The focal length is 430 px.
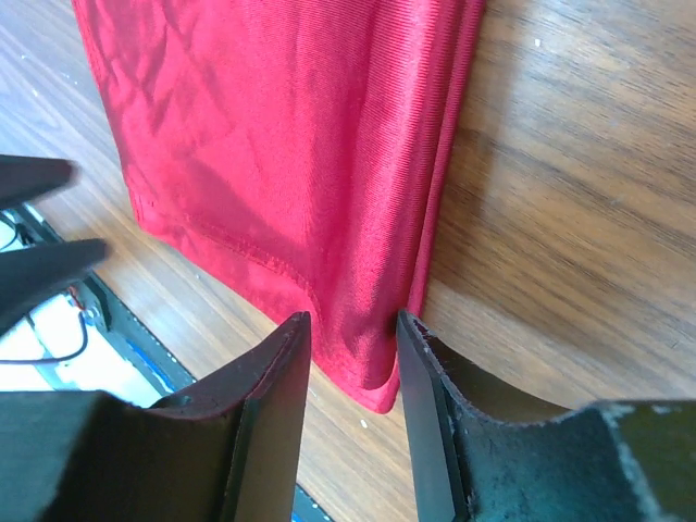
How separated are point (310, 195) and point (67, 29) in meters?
0.206

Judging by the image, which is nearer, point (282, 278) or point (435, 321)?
point (435, 321)

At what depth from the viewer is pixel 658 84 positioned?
0.096 metres

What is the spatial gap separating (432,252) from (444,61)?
66mm

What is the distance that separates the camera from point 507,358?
16.0 centimetres

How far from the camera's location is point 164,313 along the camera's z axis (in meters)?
0.379

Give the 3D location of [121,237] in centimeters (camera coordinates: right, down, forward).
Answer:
(-20.0, -2.6, 36.1)

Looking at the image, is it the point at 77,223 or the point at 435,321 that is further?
the point at 77,223

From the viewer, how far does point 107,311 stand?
0.480 meters

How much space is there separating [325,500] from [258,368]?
12.02 inches

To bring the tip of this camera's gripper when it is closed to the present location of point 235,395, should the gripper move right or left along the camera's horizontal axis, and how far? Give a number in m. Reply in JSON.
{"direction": "left", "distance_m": 0.020}

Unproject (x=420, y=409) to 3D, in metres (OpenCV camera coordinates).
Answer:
(0.013, 0.030, 0.090)

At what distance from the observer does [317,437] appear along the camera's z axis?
0.299 meters

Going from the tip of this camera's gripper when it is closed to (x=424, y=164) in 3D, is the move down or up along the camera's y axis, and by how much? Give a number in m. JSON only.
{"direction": "up", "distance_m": 0.050}

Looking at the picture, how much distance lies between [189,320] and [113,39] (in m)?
0.204

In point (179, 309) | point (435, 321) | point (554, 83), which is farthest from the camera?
point (179, 309)

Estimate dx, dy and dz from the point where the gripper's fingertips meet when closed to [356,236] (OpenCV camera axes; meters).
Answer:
(0.001, -0.029, 0.010)

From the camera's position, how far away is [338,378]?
202 millimetres

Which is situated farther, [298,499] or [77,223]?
[77,223]

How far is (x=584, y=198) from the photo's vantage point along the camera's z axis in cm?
11.7

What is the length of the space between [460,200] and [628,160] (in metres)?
0.049

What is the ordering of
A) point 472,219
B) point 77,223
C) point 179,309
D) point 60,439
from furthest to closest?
point 77,223 > point 179,309 > point 472,219 > point 60,439

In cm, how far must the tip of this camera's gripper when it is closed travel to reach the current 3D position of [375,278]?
1.7

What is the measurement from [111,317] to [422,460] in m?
0.498

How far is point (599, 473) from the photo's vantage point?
31mm

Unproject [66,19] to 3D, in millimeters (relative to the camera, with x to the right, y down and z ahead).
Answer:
(-170, -146, 248)

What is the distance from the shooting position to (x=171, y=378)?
453 mm
